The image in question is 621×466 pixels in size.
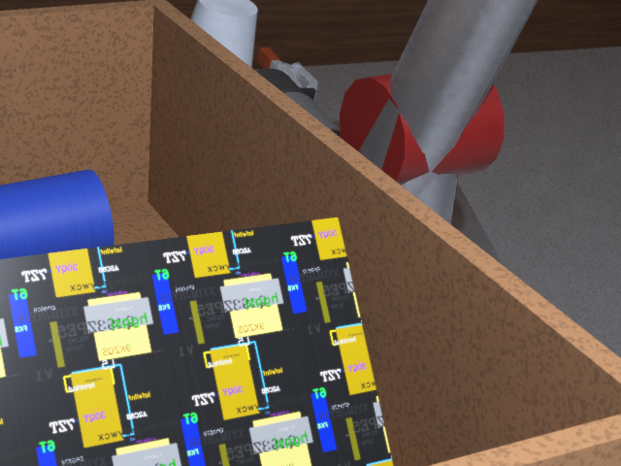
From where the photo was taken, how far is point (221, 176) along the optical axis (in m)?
0.951

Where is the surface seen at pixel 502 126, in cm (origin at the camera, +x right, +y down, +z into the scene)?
(13.4, -7.4, 92.9)

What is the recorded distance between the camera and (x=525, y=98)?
3914 millimetres

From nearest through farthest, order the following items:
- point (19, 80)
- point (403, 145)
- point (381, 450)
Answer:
point (381, 450) → point (403, 145) → point (19, 80)

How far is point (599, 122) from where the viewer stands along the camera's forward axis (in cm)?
378.9

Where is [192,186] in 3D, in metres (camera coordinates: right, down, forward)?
(-0.089, -0.035, 1.003)

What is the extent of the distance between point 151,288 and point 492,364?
0.190 m

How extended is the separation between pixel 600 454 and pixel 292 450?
0.139 metres

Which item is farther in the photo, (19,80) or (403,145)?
(19,80)

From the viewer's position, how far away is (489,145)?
928mm

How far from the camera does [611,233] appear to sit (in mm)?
3151

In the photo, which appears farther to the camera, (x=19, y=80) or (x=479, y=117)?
(x=19, y=80)

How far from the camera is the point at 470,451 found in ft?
2.335

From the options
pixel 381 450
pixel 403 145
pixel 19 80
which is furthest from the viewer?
pixel 19 80

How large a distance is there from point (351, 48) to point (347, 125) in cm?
313.3

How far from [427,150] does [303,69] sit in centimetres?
29.9

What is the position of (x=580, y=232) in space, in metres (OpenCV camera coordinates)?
(0.639, -0.001, 3.141)

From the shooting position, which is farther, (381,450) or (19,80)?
(19,80)

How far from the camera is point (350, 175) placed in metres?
0.783

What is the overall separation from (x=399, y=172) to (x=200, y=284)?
319mm

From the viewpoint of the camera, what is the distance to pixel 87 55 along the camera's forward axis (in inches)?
39.77

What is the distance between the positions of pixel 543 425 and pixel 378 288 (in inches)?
6.20

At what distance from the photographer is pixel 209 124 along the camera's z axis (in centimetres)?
95.8
